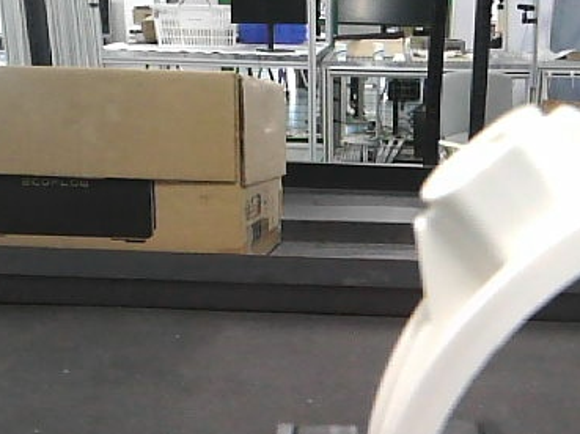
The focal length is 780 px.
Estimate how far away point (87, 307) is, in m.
0.972
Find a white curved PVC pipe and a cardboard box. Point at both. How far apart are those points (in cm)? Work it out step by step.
White curved PVC pipe: pixel (544, 198), depth: about 8.6 cm
Cardboard box: pixel (41, 156), depth: about 93.5 cm
Gap across the image: about 44.1 cm
Depth gap = 93.5 - 8.6 = 84.9 cm
Distance = sqrt(gap across the image^2 + depth gap^2) = sqrt(44.1^2 + 84.9^2) = 95.7 cm
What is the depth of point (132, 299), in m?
0.968
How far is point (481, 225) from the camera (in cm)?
9.0
